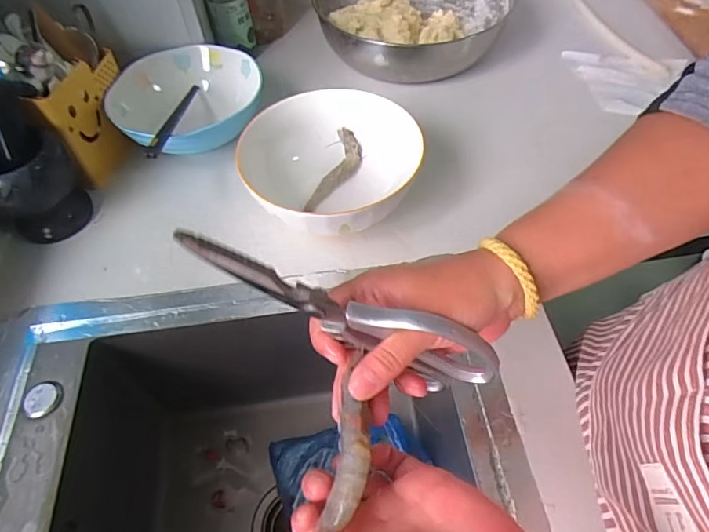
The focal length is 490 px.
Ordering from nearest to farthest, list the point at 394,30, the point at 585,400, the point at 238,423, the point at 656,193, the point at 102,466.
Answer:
the point at 656,193 < the point at 585,400 < the point at 102,466 < the point at 238,423 < the point at 394,30

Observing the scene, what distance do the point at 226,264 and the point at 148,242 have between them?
1.229ft

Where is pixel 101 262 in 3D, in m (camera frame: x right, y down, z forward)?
(-0.295, -0.004, 0.571)

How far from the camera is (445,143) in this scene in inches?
26.74

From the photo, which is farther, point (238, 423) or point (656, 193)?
point (238, 423)

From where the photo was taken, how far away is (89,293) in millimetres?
549

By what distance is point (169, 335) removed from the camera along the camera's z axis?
1.730ft

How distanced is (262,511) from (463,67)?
2.186ft

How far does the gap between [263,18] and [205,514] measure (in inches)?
30.02

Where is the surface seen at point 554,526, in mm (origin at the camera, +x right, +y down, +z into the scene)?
(158, 207, 389)

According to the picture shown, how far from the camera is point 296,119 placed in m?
0.599

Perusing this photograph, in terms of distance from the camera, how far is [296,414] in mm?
666

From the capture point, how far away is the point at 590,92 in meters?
0.716

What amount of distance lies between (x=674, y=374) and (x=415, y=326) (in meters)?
0.149

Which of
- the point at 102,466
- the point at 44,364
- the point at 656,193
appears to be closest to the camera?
the point at 656,193

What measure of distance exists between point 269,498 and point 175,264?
1.033 feet

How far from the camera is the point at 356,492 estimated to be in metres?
0.257

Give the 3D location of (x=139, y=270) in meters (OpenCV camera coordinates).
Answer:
(-0.246, 0.005, 0.560)

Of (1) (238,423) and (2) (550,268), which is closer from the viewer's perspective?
(2) (550,268)

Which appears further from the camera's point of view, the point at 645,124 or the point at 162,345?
the point at 162,345

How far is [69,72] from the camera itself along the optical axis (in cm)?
58.3

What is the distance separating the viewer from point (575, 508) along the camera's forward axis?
0.395 meters

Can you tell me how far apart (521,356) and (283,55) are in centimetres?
61.0
